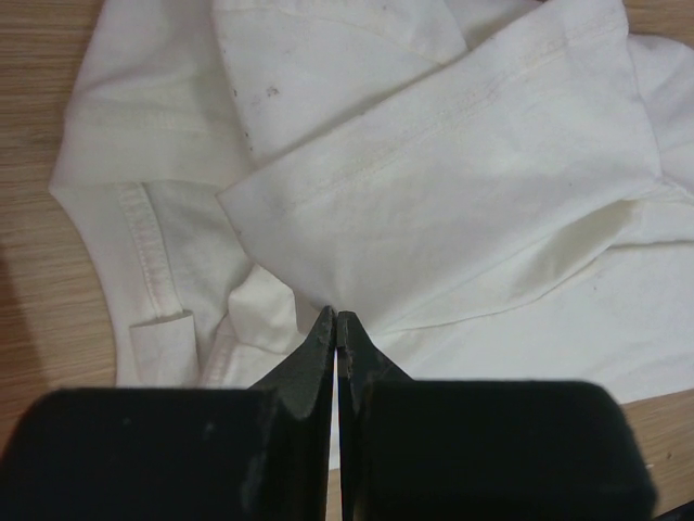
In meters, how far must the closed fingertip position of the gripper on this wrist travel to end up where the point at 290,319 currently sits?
0.049

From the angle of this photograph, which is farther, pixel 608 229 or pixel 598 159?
pixel 608 229

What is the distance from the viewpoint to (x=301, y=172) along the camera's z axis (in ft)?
0.515

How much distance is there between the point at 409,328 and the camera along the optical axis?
0.216 meters

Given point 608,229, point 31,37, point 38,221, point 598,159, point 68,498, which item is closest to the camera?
point 68,498

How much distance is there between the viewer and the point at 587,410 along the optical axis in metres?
0.033

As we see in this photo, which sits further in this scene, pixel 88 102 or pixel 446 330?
pixel 446 330

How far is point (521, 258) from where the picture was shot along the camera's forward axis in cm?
22.6

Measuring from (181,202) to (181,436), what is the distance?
15.3 cm

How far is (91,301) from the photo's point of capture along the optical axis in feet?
0.572

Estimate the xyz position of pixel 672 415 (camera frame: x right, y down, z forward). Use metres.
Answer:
(0.298, 0.139, 0.386)

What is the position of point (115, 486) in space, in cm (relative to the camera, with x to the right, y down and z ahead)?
(-1.6, 1.5, 2.9)

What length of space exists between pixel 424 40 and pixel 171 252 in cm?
12.9

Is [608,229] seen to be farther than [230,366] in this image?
Yes

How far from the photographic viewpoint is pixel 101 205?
0.525ft

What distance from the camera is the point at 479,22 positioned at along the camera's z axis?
17.2cm

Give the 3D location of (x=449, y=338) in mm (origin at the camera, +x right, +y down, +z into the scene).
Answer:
(56, 42, 236)

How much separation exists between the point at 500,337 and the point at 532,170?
11.2 cm

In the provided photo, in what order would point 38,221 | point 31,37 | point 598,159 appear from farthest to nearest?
point 598,159
point 38,221
point 31,37

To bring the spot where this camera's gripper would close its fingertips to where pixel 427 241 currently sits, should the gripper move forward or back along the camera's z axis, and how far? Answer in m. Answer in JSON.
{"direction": "forward", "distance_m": 0.025}

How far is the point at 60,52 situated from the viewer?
14.1 centimetres

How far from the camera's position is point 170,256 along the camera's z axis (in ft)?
0.572

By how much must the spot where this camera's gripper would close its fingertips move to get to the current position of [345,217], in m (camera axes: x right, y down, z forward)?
(0.002, -0.036, 0.016)

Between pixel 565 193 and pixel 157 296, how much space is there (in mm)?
180

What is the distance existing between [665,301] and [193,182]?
1.050ft

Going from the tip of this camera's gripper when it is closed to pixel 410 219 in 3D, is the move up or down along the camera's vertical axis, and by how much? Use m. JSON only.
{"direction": "up", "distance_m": 0.036}

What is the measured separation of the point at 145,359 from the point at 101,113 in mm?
103
